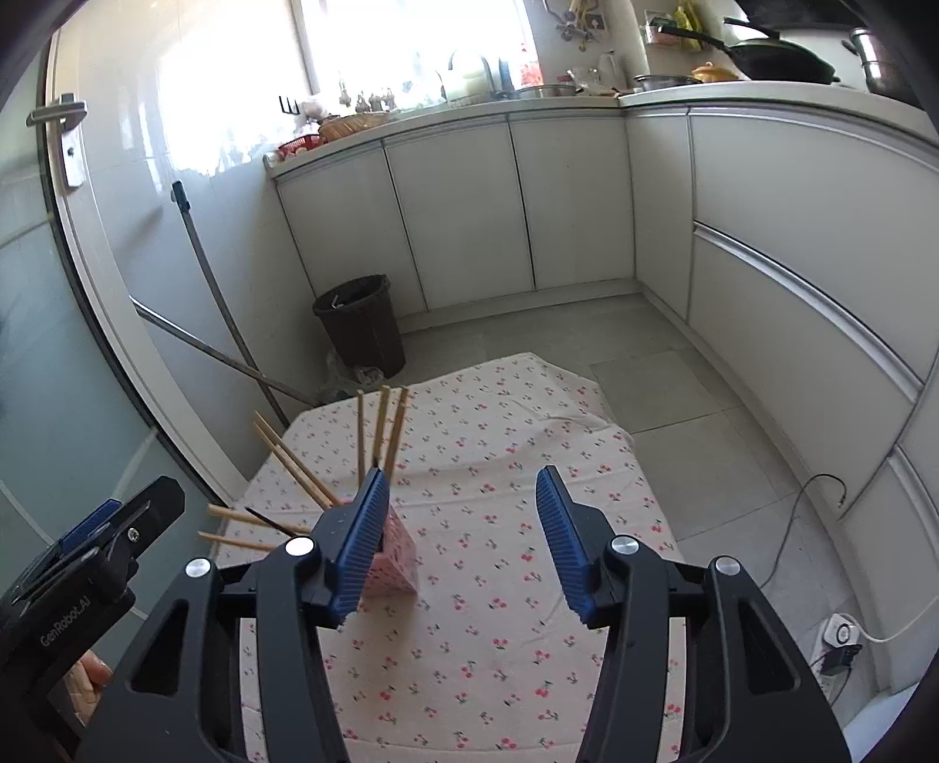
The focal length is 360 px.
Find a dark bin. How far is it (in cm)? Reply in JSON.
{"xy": [357, 313], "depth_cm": 99.3}
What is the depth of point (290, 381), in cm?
99.2
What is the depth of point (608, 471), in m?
0.421
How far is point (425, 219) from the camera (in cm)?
109.4
